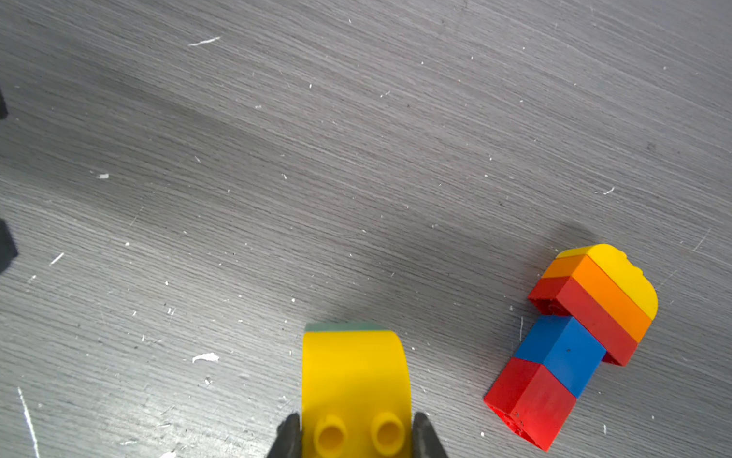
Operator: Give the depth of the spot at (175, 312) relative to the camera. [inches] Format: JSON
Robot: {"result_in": 8.2}
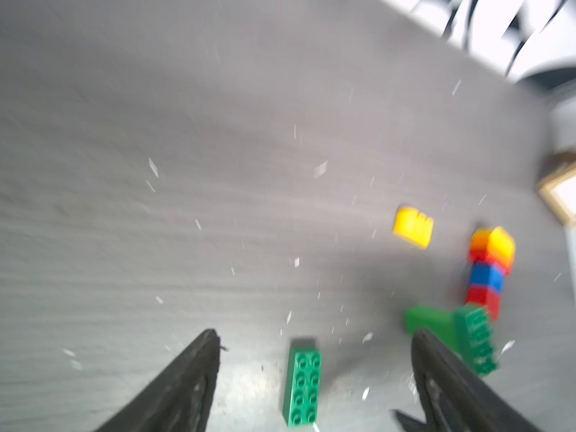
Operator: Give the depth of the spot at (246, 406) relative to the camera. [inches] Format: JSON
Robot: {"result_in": 10.0}
